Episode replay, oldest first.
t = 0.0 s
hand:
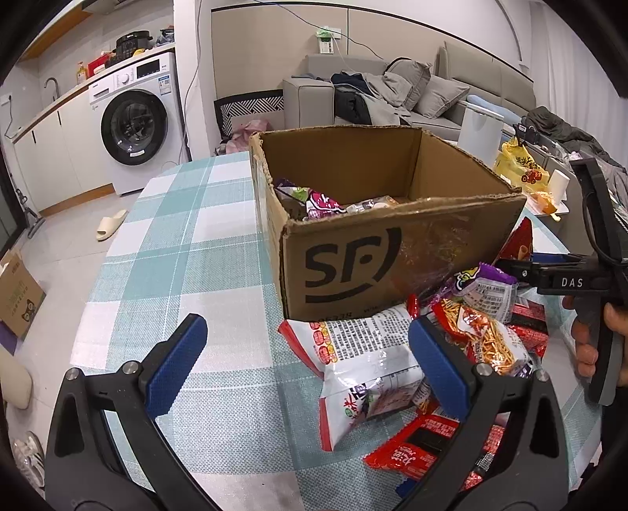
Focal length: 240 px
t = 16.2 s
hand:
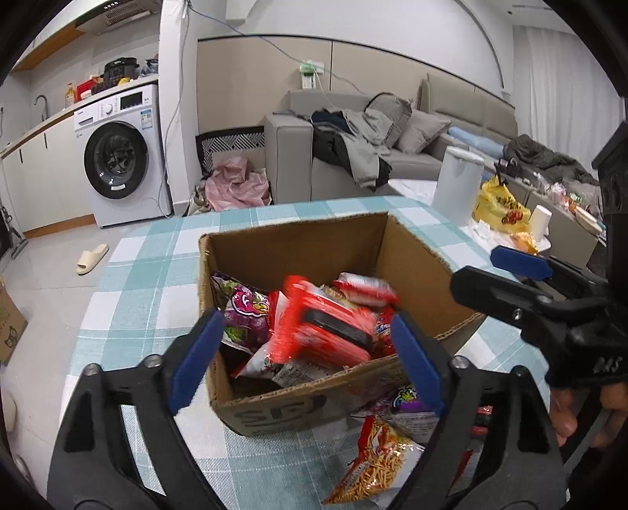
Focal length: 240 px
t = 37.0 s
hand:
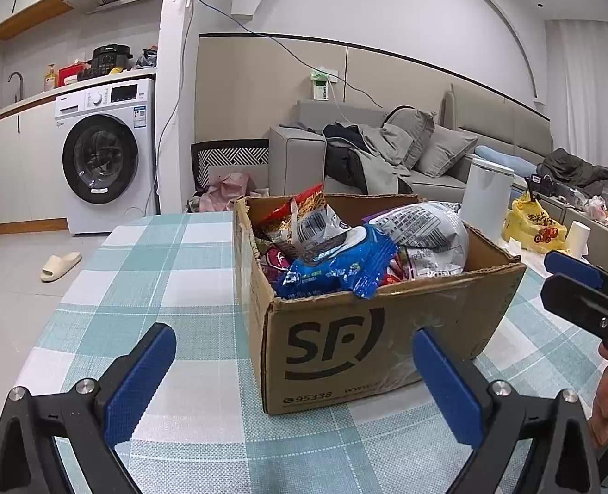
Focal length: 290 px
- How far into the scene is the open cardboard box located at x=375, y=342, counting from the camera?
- 18.3 centimetres
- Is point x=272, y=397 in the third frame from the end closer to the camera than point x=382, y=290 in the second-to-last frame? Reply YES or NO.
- YES
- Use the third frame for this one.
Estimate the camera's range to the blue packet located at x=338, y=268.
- 17.8 centimetres
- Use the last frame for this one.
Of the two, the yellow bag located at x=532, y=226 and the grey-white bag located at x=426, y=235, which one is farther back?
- the yellow bag
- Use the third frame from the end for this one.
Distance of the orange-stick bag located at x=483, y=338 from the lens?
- 12.6 centimetres
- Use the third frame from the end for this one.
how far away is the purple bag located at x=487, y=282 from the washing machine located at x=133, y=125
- 206.3 centimetres
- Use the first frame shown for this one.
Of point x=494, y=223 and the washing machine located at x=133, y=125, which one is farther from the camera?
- the washing machine located at x=133, y=125
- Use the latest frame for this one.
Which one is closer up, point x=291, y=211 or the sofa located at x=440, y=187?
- point x=291, y=211
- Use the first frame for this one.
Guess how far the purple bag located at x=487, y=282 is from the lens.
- 14.4 centimetres
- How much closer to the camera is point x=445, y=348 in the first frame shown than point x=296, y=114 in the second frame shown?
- 196.7 centimetres
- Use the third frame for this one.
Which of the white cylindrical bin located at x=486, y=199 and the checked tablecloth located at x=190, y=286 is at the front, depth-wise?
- the checked tablecloth
